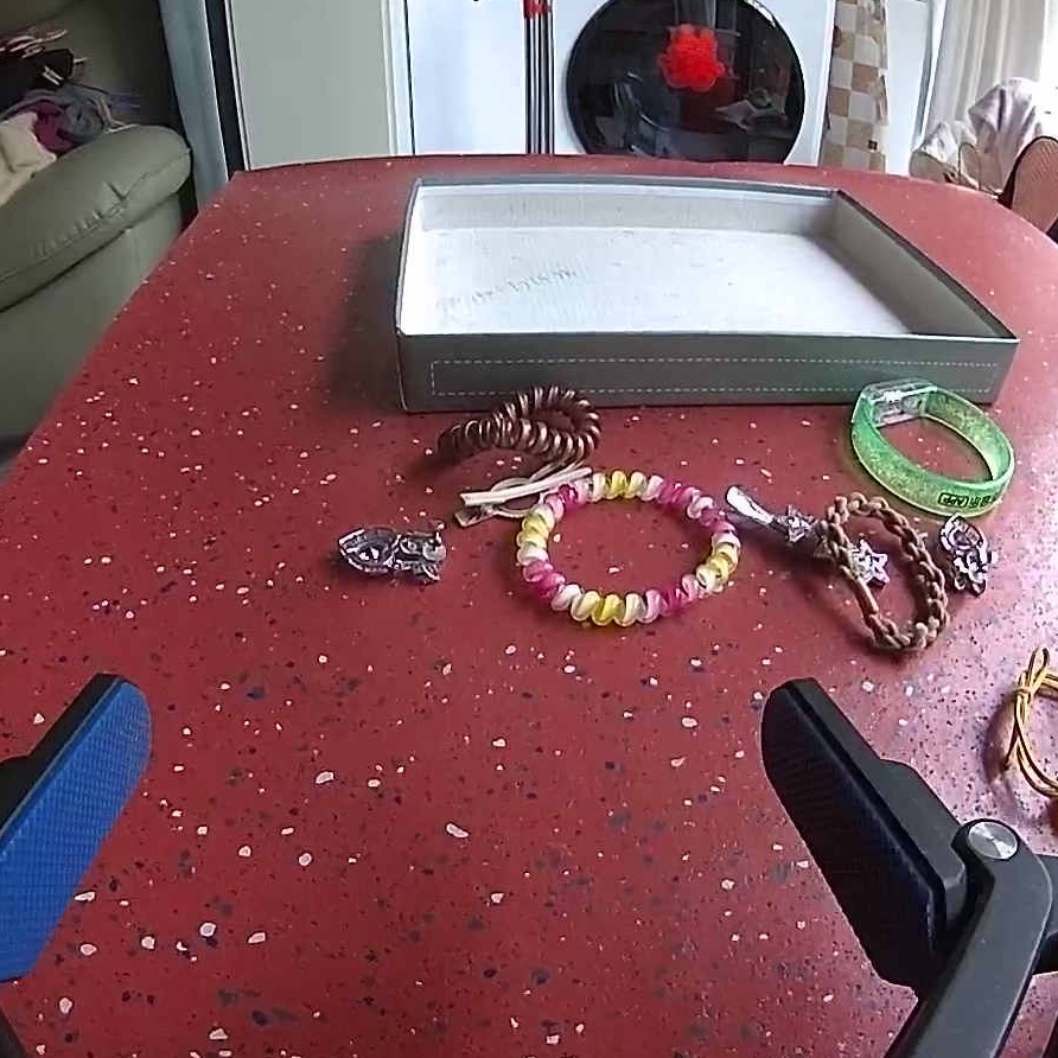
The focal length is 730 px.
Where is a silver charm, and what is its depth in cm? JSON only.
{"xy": [374, 550], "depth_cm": 22.7}
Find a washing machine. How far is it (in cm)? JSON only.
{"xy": [690, 20], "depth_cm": 117.2}
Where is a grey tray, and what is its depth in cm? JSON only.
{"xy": [611, 288], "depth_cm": 36.9}
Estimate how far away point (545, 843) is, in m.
0.156
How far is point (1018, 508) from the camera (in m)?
0.233
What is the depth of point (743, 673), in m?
0.191
